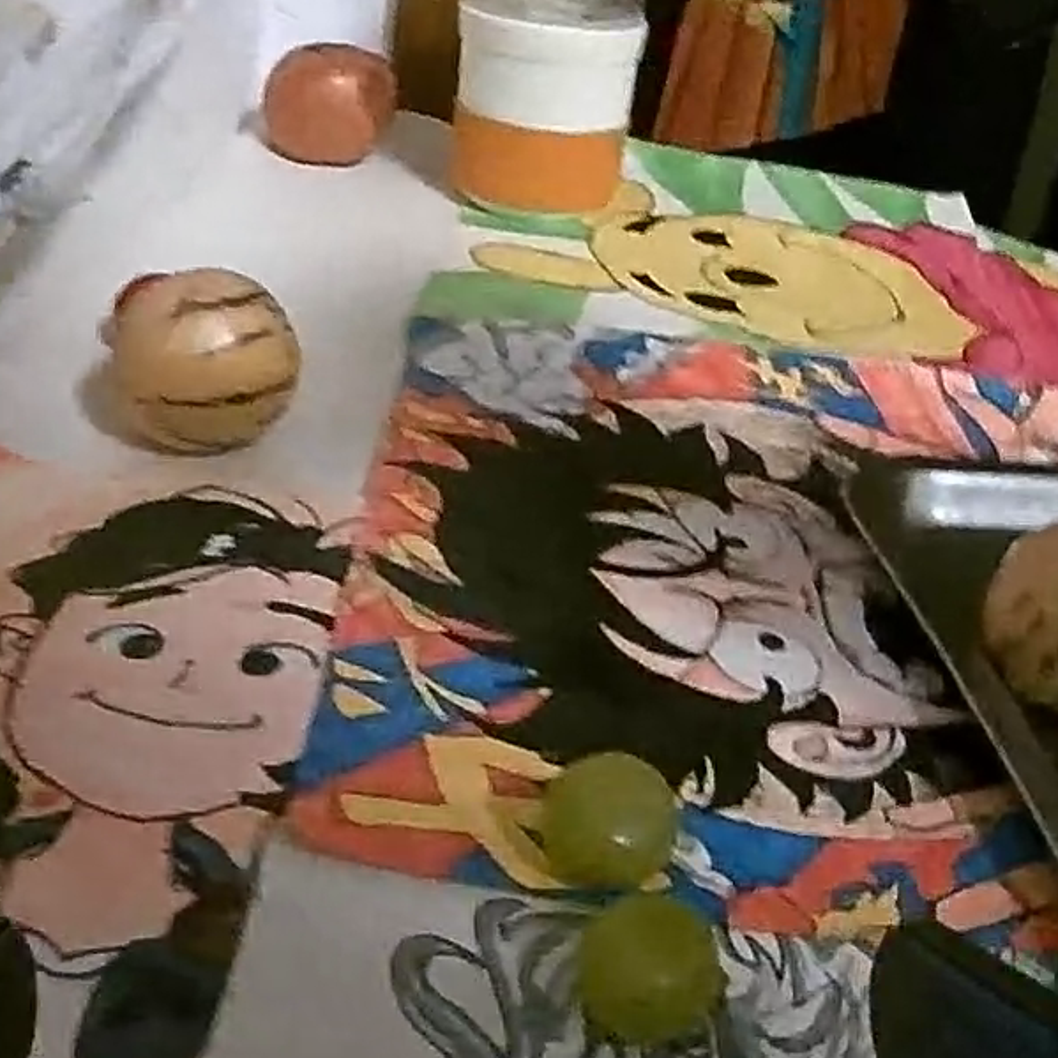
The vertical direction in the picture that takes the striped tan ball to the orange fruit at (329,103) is up.
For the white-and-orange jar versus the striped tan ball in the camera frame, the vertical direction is up.
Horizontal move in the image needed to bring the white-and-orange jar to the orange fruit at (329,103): left.
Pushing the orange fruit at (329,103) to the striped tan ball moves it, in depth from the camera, closer
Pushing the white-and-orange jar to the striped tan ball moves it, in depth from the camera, closer
